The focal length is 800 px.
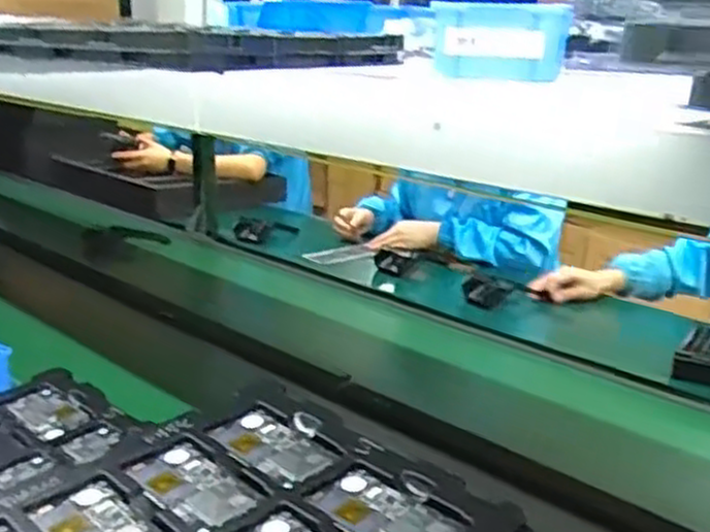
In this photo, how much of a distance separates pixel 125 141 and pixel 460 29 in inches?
77.81

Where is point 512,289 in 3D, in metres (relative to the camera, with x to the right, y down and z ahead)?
(0.303, 0.045, 1.528)

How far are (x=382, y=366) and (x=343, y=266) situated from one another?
26.0 centimetres

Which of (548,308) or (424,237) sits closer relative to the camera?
(548,308)

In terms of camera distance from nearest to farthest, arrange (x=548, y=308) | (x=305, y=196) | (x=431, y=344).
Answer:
(x=548, y=308) < (x=431, y=344) < (x=305, y=196)

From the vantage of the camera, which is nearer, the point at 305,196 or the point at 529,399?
the point at 529,399

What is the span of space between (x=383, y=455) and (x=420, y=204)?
135.0 centimetres

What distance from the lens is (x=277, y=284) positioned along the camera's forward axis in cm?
204.2

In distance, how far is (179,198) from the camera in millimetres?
2225

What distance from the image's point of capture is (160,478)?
68.1cm

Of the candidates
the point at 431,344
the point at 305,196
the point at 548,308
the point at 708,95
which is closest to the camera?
the point at 708,95

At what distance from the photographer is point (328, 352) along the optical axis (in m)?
2.03

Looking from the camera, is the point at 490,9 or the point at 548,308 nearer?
the point at 490,9

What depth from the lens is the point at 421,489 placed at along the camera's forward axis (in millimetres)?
660

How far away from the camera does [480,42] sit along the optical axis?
28.14 inches

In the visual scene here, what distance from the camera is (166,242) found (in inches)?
80.26

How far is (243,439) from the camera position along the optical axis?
73.9cm

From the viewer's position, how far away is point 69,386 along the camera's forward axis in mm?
1061

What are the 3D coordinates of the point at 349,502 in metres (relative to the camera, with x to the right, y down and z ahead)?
(-0.004, 0.192, 0.647)

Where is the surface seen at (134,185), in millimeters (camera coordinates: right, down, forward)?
(-657, -242, 2390)

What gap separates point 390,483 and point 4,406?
588mm

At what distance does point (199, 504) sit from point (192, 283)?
4.949ft

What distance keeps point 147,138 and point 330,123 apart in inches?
73.42
